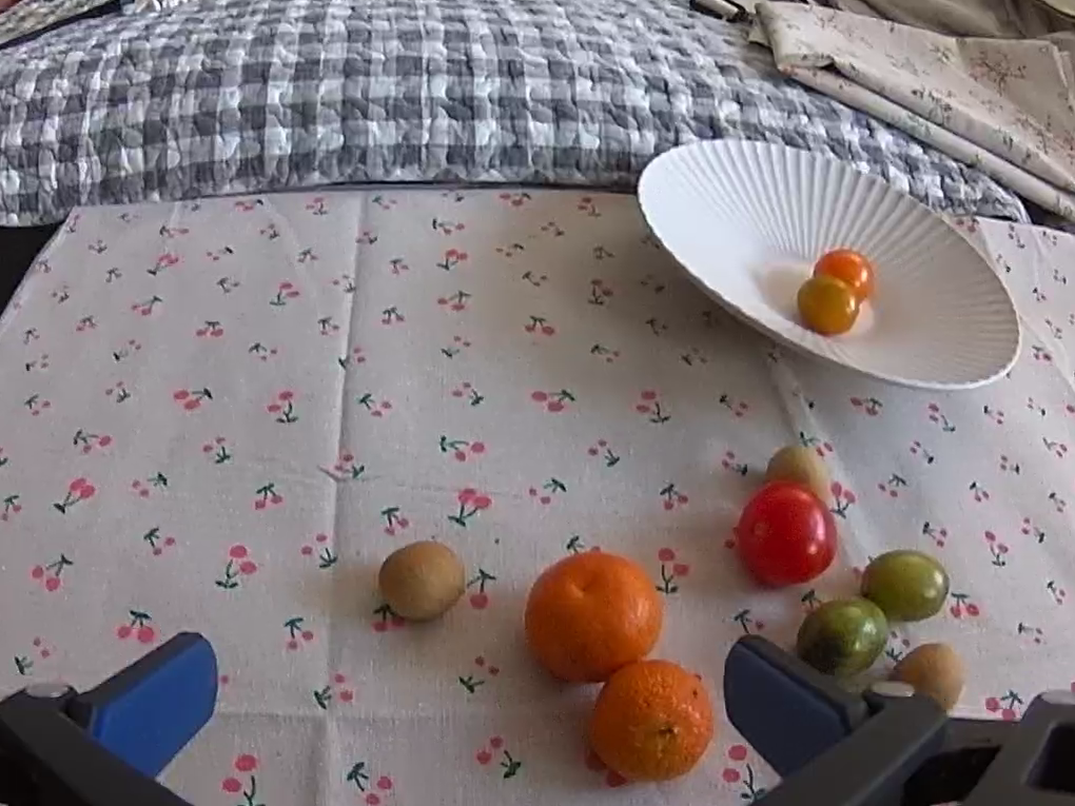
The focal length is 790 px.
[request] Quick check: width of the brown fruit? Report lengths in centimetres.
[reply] 3 cm
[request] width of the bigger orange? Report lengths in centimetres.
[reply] 4 cm
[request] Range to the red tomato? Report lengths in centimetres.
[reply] 26 cm
